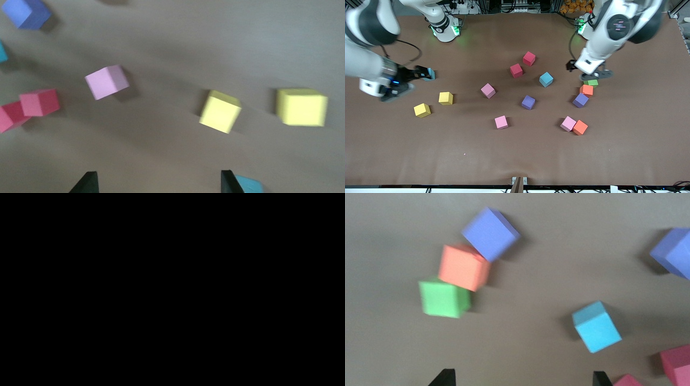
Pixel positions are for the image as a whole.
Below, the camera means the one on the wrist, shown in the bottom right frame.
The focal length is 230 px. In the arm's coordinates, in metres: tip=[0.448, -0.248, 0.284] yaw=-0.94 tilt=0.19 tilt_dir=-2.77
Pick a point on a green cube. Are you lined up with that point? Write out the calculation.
Green cube: pixel (443, 298)
Where the gripper would land: (540, 286)
Error right in the picture ≈ -0.167 m
Error up in the picture ≈ -0.007 m
Picture right, in the arm's axes = (cos(yaw), sin(yaw)) = (cos(-0.94), sin(-0.94)) = (0.590, -0.808)
Picture up, in the arm's axes = (-sin(yaw), cos(yaw)) = (0.808, 0.590)
Move = error right × picture right + error up × picture up = -0.167 × (0.590, -0.808) + (-0.007) × (0.808, 0.590) = (-0.104, 0.131) m
Target = tip + move = (0.448, -0.248) + (-0.104, 0.131) = (0.344, -0.117) m
Length of the move = √((-0.104)² + 0.131²) = 0.167 m
Lined up (within 0.02 m)? 0.167 ≥ 0.02, so no
